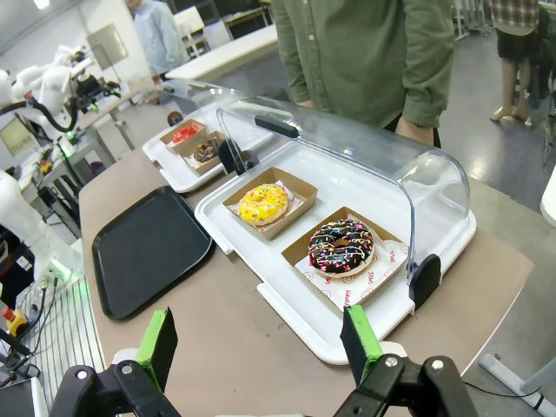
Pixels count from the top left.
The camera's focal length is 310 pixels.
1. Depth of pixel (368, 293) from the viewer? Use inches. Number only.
14.8
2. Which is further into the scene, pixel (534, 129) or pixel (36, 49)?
pixel (36, 49)
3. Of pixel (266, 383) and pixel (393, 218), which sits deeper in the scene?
pixel (393, 218)
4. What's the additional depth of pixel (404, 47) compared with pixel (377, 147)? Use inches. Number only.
9.1
